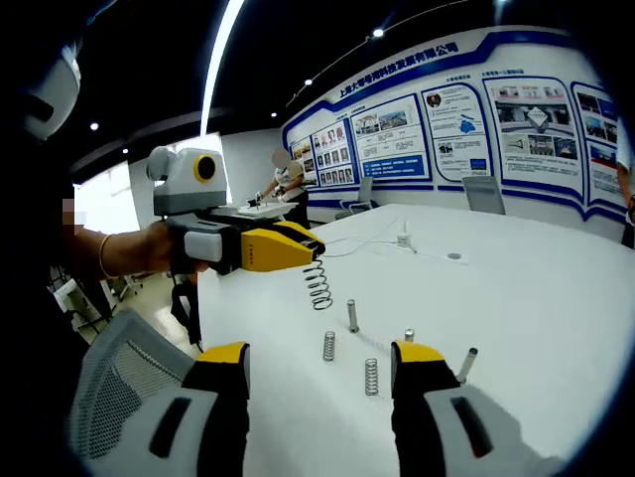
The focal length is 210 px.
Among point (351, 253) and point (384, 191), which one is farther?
point (384, 191)

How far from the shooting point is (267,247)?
0.430 feet

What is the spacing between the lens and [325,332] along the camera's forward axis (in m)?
0.325

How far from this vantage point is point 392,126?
2172 millimetres

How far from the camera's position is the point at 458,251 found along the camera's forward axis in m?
0.490

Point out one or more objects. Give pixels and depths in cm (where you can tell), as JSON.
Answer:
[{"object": "spring", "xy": [317, 283]}, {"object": "pin", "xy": [352, 314], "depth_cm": 30.3}]

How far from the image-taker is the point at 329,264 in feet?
1.909

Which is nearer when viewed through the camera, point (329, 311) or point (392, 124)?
point (329, 311)

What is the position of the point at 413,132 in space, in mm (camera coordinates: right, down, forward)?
(1059, -1303, 1981)

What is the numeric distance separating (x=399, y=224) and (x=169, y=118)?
13.549ft

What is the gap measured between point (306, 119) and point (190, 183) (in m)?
4.132

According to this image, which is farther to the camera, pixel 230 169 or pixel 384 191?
pixel 230 169

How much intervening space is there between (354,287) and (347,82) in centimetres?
319.4

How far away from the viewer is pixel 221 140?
3.846 meters

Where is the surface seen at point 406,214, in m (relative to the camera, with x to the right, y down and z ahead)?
(0.429, -0.161, 0.985)

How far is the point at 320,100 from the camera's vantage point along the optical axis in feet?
9.842

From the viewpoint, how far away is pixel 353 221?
1.025 meters

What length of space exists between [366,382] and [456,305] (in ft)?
0.702
